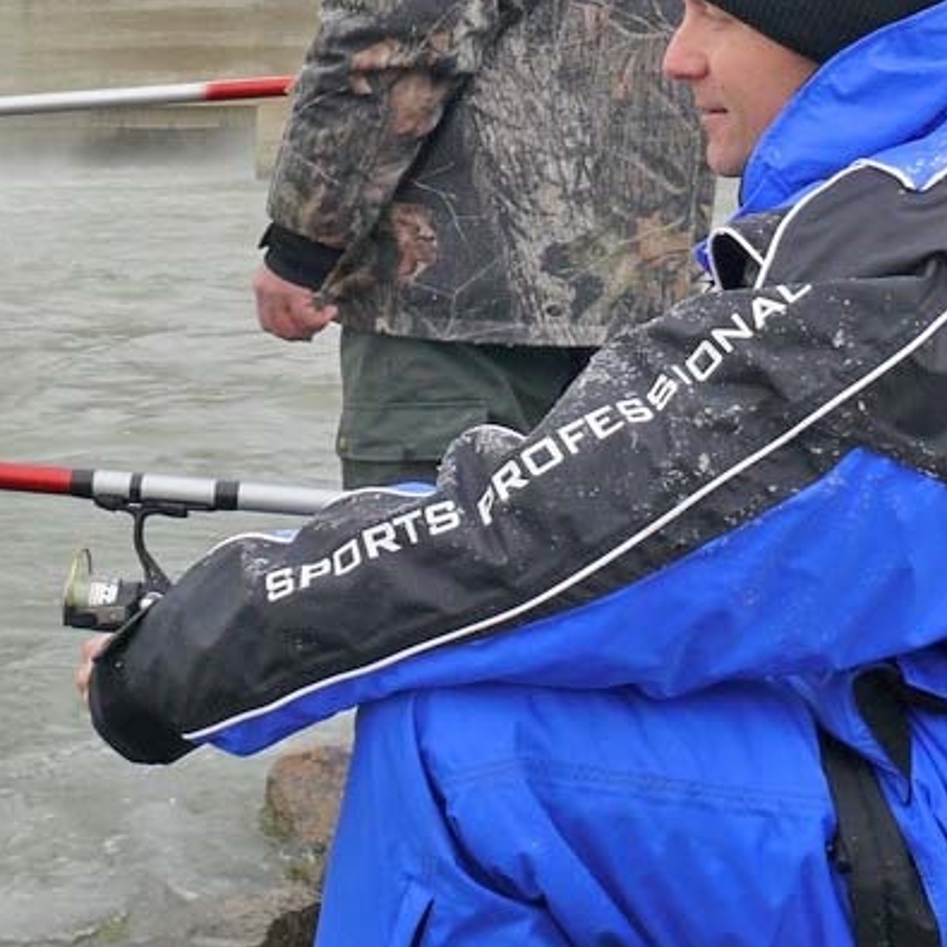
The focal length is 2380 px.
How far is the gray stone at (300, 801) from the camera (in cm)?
401.2
